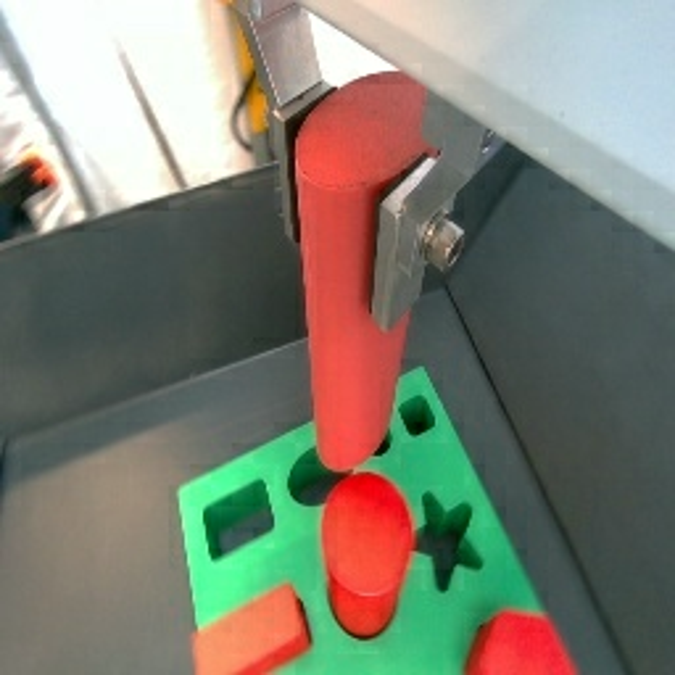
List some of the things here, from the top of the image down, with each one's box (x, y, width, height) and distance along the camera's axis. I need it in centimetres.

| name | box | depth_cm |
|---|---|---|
| green shape sorting board | [179, 369, 362, 306] | 36.6 |
| red rectangular block | [192, 583, 119, 92] | 24.4 |

